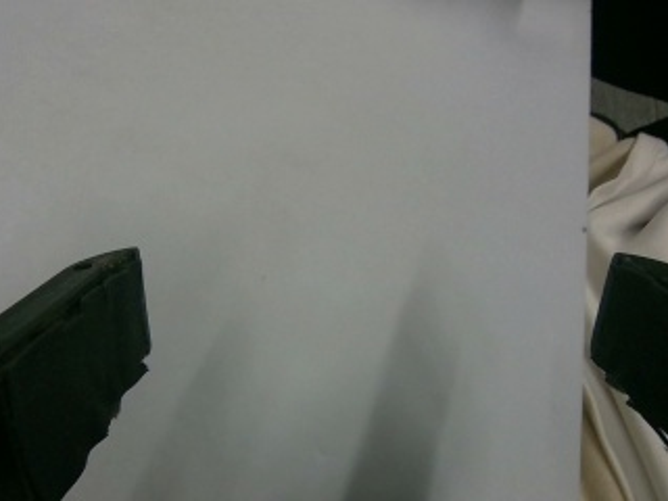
Is the spot at pixel 53,474 further away from the camera than the spot at pixel 543,337?
No
Estimate how far from the lens the spot at pixel 224,228 is.
144 mm
I need the actual distance from the spot at pixel 126,174 to the spot at pixel 230,426, not the on-screen one.
86 mm
